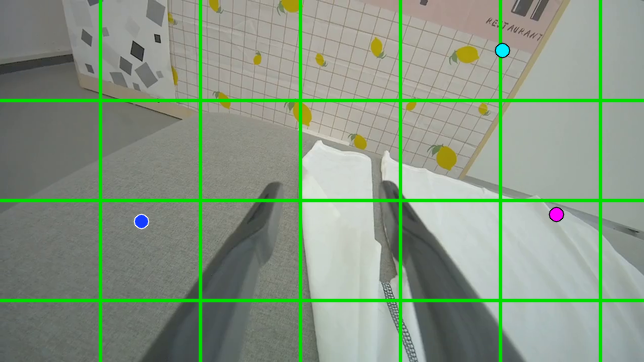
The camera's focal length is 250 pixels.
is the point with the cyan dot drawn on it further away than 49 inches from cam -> No
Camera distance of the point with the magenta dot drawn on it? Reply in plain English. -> From where the picture was taken, the point with the magenta dot drawn on it is about 16.5 inches away.
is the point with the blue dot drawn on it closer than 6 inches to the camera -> No
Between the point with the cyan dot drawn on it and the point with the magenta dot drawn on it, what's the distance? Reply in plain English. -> The straight-line distance between the point with the cyan dot drawn on it and the point with the magenta dot drawn on it is 22.5 inches.
